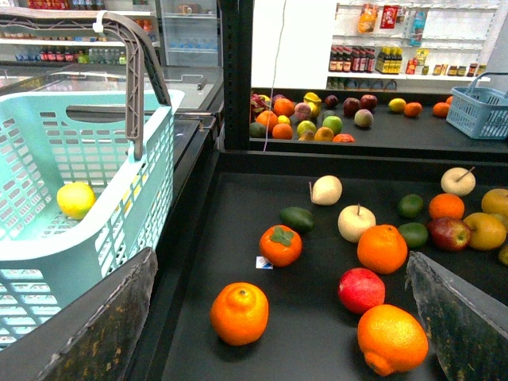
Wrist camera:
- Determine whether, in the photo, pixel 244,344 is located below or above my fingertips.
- Below.
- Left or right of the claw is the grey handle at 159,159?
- Left.
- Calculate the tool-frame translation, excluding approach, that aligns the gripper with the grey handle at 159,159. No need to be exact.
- 13 centimetres left and 10 centimetres down.
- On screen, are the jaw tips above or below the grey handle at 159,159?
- Below.
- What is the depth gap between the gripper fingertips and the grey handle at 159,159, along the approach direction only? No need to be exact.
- 30 centimetres.
